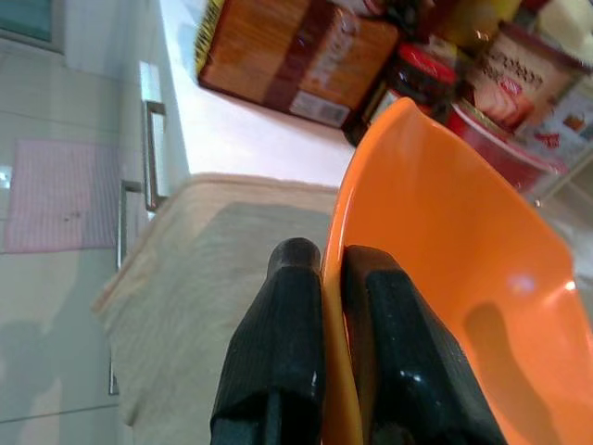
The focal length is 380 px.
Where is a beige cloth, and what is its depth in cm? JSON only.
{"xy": [178, 298], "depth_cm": 23.0}
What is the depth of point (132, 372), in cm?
25.6
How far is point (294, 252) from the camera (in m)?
0.084
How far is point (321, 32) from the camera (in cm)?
34.3
